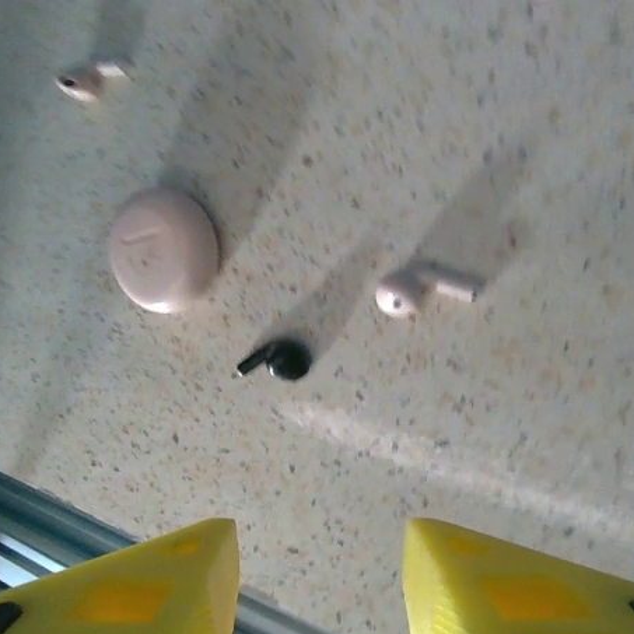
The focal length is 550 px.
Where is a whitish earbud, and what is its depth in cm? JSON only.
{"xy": [421, 291], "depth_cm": 18.2}
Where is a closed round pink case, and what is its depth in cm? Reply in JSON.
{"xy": [163, 249], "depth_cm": 20.8}
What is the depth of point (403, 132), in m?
0.177
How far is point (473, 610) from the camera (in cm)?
6.1
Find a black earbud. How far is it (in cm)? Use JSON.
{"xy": [279, 360], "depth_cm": 21.2}
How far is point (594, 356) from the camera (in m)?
0.164
